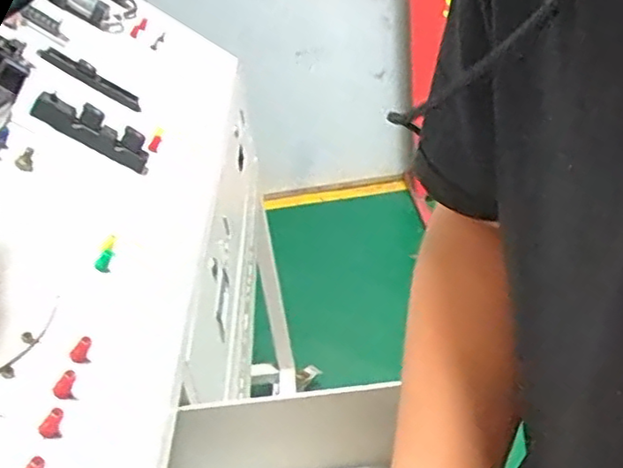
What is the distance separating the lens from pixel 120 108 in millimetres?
893

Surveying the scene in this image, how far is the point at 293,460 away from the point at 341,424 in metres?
0.07

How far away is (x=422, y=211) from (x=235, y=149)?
5.809ft

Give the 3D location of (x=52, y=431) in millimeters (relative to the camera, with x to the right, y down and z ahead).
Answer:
(-176, 134, 434)

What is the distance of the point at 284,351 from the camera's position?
6.033 feet

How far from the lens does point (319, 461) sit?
2.053 feet

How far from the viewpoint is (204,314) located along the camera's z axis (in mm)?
759

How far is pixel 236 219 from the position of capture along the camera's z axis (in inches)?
45.98

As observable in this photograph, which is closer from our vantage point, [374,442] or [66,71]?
[374,442]

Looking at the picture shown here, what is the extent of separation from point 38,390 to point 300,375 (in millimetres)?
1468

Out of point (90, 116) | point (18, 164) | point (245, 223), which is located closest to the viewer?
point (18, 164)

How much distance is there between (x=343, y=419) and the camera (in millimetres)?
589

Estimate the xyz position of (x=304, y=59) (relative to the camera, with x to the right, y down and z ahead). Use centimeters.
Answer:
(-2.2, -58.2, 213.4)

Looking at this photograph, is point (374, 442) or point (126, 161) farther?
point (126, 161)

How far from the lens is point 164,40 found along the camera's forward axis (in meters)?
1.21

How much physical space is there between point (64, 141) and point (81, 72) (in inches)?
5.38

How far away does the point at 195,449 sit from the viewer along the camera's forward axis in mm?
607

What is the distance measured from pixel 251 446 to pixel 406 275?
7.787 ft

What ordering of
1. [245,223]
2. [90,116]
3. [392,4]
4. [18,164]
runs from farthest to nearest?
1. [392,4]
2. [245,223]
3. [90,116]
4. [18,164]

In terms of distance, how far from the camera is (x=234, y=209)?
1158 mm

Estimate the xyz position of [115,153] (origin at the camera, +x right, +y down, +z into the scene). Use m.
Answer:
(-0.239, -0.098, 0.777)

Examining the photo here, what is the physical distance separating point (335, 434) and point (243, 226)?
2.096 feet

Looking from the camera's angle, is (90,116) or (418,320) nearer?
(418,320)
